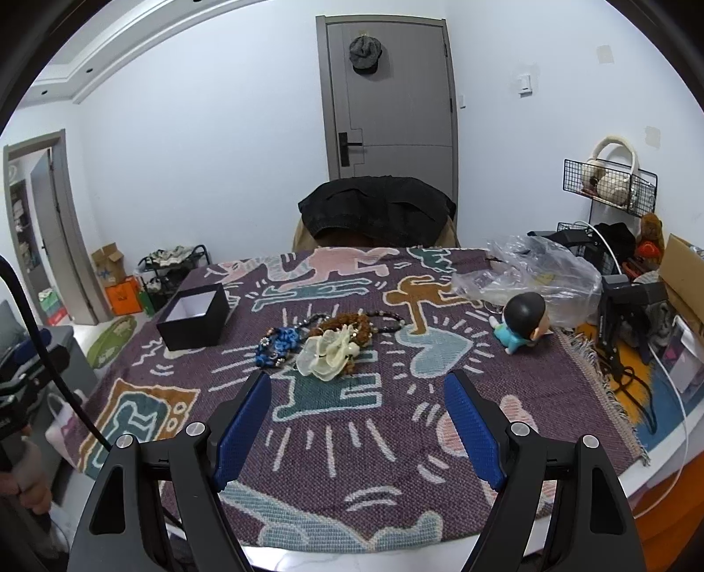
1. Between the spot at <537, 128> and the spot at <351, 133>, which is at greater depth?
spot at <351, 133>
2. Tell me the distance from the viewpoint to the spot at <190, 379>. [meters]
0.333
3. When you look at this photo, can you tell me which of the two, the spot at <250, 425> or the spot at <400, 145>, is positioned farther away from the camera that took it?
spot at <400, 145>
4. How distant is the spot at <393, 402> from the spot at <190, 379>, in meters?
0.291
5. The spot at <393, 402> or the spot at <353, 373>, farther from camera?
spot at <353, 373>
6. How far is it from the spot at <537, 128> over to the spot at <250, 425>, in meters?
1.238
